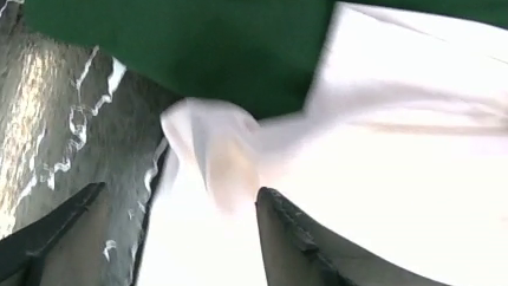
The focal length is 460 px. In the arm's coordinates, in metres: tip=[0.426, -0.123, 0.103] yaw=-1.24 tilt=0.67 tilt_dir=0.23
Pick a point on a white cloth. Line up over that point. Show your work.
White cloth: at (421, 151)
Spot straight below the gripper: (169, 140)
Error right in the picture ≈ 0.115 m
Error up in the picture ≈ 0.002 m
Picture right, in the arm's axes = (cos(yaw), sin(yaw)) = (cos(-1.24), sin(-1.24)) = (0.325, -0.946)
Picture up, in the arm's axes = (-sin(yaw), cos(yaw)) = (0.946, 0.325)
Move = error right × picture right + error up × picture up = 0.115 × (0.325, -0.946) + 0.002 × (0.946, 0.325) = (0.039, -0.108) m
New position = tip + move = (0.426, -0.123) + (0.039, -0.108) = (0.465, -0.231) m
Length of the move = √(0.039² + (-0.108)²) = 0.115 m
Lined up to begin with (within 0.02 m)? 0.115 ≥ 0.02, so no
